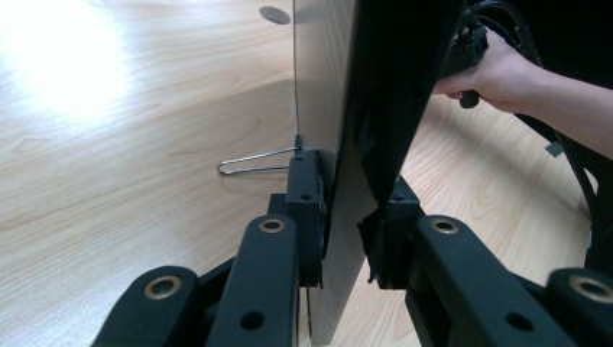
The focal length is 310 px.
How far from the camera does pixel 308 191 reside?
0.286 ft

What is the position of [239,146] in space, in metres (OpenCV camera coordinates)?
(-0.061, -0.024, 0.292)

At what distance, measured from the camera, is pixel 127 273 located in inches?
7.79

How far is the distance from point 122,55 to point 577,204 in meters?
0.590

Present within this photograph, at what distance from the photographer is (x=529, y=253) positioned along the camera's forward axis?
0.333m

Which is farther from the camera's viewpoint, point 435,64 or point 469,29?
point 469,29

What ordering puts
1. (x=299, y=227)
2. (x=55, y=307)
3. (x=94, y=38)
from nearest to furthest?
(x=299, y=227) < (x=55, y=307) < (x=94, y=38)

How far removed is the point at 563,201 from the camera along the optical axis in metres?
0.415

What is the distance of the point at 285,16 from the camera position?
47.9cm

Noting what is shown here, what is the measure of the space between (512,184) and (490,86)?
134mm

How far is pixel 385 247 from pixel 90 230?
0.207m

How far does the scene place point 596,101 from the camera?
1.077ft

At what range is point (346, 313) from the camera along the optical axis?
22.8 cm

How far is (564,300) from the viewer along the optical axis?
5.6 cm

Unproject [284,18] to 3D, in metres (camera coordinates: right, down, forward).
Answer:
(-0.032, -0.235, 0.473)

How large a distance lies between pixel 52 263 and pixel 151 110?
0.148 meters

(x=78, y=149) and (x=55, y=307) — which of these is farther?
(x=78, y=149)

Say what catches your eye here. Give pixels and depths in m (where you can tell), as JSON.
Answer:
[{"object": "desk", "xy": [109, 145], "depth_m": 0.249}, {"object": "wire stand leg", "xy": [255, 159]}]
